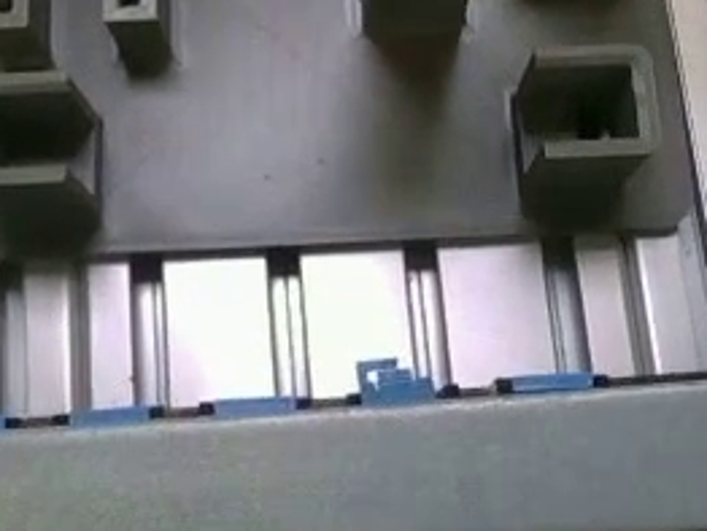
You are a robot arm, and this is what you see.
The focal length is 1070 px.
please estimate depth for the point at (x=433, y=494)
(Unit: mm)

I'd estimate 121 mm.

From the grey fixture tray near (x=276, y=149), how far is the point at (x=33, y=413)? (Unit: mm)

~101 mm

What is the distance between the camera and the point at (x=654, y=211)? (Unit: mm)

Maybe 307 mm.

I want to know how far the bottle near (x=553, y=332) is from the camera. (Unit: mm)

The camera can't see the bottle from here.

